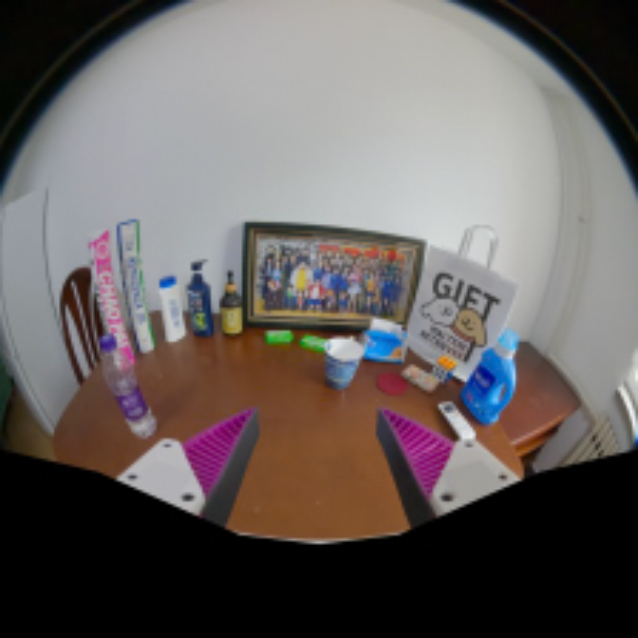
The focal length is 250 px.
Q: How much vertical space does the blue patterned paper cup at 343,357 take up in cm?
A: 11.2 centimetres
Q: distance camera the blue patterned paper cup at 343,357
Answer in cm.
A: 61.8 centimetres
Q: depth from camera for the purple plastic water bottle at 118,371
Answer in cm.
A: 30.9 centimetres
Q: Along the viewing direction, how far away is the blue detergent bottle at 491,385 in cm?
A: 48.6 centimetres
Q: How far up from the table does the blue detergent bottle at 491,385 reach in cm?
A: 21.6 centimetres
